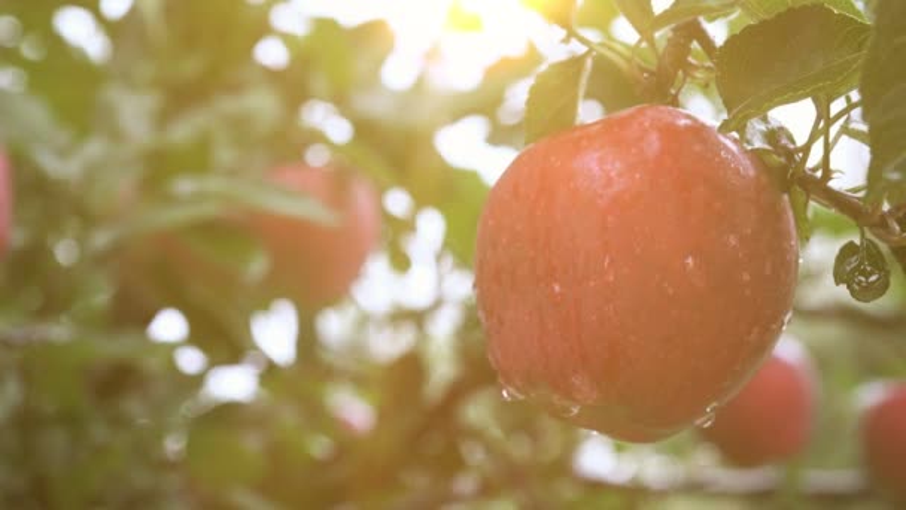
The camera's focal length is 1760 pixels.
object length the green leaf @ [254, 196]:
8.5 cm
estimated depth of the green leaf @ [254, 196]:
91.9 cm
